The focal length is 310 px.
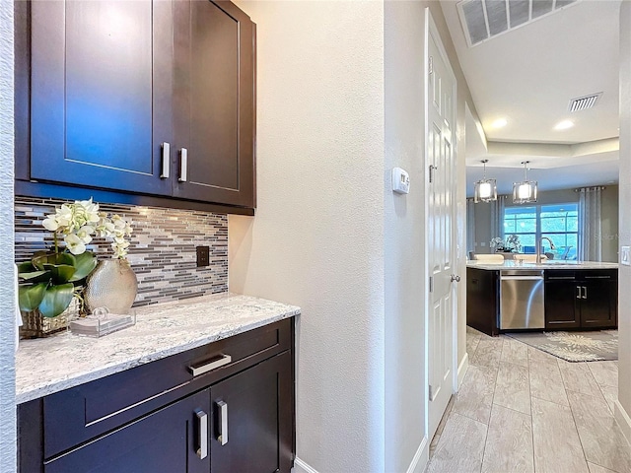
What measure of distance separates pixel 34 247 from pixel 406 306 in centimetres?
149

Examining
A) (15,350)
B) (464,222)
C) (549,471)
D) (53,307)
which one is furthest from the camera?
(464,222)

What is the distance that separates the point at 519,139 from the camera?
471 cm

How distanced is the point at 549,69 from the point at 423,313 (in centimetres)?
261

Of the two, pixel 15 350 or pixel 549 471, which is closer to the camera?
pixel 15 350

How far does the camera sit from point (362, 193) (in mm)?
1229

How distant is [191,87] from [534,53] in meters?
2.70

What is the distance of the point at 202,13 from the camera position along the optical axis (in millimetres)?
1357

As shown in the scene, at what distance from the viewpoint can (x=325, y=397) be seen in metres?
1.35

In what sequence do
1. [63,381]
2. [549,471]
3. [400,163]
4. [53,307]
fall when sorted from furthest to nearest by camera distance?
[549,471] > [400,163] > [53,307] > [63,381]

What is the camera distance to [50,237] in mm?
1162

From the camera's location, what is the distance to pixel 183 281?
5.40 feet

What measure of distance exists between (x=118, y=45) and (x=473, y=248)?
1030cm

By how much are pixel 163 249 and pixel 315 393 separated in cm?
101

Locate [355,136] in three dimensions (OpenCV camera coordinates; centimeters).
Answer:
(16, -41, 125)

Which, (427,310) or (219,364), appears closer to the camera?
(219,364)

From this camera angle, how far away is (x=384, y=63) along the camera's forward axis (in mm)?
1176

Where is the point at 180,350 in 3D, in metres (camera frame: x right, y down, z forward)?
(-0.42, 0.36, 0.97)

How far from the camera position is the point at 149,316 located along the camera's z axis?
1.29 metres

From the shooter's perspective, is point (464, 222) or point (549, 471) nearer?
point (549, 471)

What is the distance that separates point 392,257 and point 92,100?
1208 mm

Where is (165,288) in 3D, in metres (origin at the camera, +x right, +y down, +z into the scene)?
(-0.76, 0.26, 1.55)

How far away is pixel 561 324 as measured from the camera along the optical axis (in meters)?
3.98
